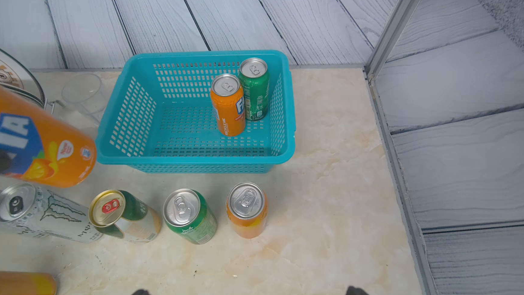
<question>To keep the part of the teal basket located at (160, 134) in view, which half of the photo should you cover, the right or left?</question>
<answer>right</answer>
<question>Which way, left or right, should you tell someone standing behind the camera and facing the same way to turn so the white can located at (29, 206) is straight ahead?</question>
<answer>left</answer>
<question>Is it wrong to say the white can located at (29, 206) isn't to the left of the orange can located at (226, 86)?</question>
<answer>yes</answer>
